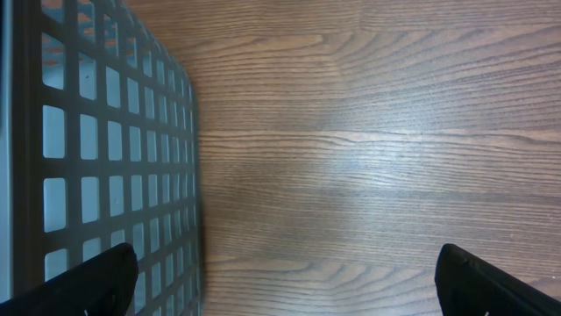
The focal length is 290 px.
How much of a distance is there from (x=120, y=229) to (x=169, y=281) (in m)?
0.100

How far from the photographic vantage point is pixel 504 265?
0.321 meters

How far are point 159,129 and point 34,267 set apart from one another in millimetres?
155

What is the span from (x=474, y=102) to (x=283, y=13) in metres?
0.257

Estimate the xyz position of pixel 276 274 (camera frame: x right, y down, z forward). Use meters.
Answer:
(-0.006, 0.145, 0.360)

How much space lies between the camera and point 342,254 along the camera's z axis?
348 millimetres

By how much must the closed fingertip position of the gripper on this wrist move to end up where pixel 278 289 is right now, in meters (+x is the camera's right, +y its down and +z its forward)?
(-0.003, 0.130, 0.264)

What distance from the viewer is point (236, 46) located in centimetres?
37.5

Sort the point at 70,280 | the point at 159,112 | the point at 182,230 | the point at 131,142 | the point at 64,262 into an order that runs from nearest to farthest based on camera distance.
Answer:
the point at 70,280 → the point at 64,262 → the point at 131,142 → the point at 159,112 → the point at 182,230

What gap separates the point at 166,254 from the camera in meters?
0.258

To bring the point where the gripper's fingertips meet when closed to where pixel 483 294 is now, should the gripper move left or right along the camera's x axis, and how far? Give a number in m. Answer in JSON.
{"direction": "right", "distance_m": 0.052}

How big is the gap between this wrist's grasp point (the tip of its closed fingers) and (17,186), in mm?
116

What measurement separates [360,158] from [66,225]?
0.292m

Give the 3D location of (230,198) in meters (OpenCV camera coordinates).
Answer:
(-0.067, 0.052, 0.371)

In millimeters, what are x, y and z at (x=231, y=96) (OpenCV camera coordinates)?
(-65, -83, 374)

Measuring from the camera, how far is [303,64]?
361mm

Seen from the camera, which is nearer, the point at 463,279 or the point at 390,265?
the point at 463,279

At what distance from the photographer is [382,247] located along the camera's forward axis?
341 millimetres

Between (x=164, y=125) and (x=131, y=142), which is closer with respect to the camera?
(x=131, y=142)

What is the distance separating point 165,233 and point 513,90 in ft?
1.330

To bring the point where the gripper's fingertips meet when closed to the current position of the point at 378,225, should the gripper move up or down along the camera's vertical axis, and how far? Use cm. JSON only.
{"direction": "down", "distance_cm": 4.6}

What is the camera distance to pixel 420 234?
0.335m

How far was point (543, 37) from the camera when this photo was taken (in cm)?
32.0

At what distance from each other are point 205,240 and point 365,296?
0.698 ft

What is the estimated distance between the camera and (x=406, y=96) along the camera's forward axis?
341 millimetres

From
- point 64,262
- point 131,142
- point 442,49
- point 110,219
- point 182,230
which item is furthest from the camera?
point 442,49

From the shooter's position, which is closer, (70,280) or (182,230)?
(70,280)
